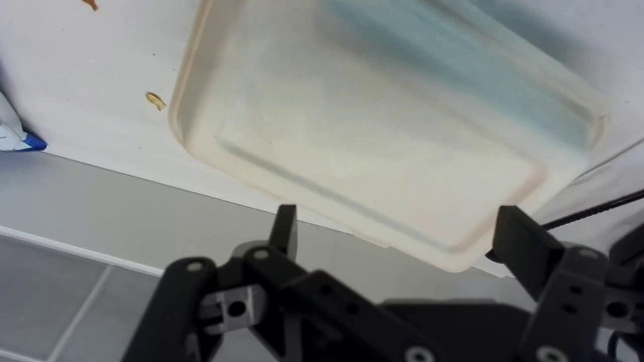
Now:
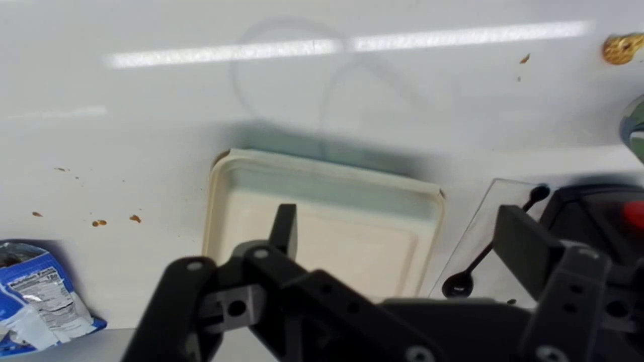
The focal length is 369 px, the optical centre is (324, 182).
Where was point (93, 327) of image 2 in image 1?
[26, 144]
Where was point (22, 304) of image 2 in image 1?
out of view
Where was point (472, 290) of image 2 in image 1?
hidden
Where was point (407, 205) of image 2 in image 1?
[552, 116]
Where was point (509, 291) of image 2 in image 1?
hidden
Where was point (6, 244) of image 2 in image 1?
out of view
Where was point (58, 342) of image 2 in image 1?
out of view
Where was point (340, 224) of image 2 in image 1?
[430, 111]
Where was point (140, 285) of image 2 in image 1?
[92, 110]
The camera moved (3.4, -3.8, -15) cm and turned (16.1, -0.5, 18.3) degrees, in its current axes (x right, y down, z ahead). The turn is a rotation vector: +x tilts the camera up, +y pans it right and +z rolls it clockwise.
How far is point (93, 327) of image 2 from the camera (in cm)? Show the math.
Same point in image 1: (26, 144)
Lens distortion: small
Without the rotation = (26, 144) rotated by (-16.1, 0.5, -18.3) degrees = (37, 347)
Disparity in x = 37 − 93 = -56 px
Pixels from centre = 37 − 324 = -287 px
Depth = (focal length × move right − pixels from centre × move ahead) / disparity = (369 × 3.4 − (-287) × (-15)) / (-56) = (1254.6 − 4305) / (-56) = -3050.4 / (-56) = 54.5 cm
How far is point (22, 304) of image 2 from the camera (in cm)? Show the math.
Same point in image 1: out of view, so can't triangulate
Depth by eye ≈ 46.7 cm
